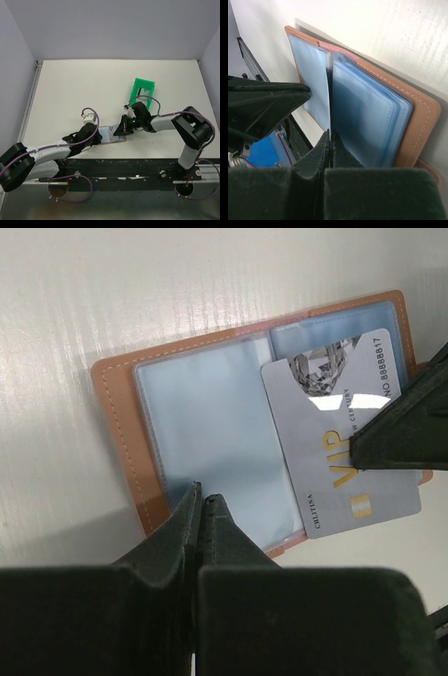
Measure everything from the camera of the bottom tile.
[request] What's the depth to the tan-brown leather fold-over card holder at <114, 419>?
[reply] 138 mm.
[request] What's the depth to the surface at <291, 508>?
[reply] 169 mm.
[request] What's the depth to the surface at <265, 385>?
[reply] 157 mm.
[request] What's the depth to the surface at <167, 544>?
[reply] 90 mm.
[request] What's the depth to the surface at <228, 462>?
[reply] 155 mm.
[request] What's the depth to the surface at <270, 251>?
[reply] 161 mm.
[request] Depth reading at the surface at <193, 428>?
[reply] 147 mm.
